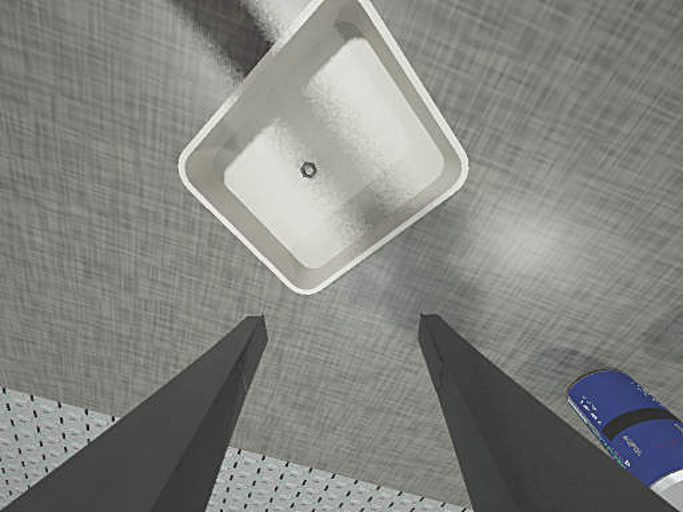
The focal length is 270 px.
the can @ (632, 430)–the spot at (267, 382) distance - 401 mm.
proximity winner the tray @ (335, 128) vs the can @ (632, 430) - The tray.
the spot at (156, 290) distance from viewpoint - 311 mm.
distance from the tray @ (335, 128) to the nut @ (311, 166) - 37 mm.
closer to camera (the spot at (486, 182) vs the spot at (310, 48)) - The spot at (310, 48).
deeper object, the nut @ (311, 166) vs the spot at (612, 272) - The spot at (612, 272).
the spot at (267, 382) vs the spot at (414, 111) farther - The spot at (267, 382).
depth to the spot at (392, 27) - 204 mm.
